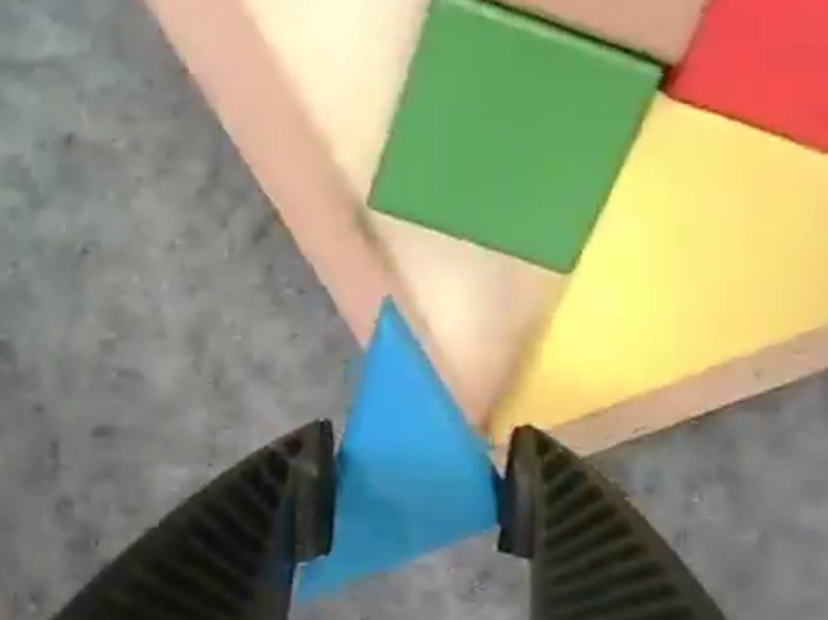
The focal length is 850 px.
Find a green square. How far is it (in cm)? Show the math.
Position in the image: (515, 127)
Edge pixels: (476, 242), (553, 22)
Size in the image = sqrt((553 - 476)^2 + (242 - 22)^2) = 233 px
True size ≈ 3.5 cm
Depth = focal length * true size / size in the image = 850 * 3.5 / 233 = 12.8 cm
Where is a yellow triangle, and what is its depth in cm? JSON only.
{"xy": [741, 259], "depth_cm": 13.9}
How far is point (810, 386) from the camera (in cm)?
16.0
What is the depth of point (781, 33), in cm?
12.2
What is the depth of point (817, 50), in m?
0.123
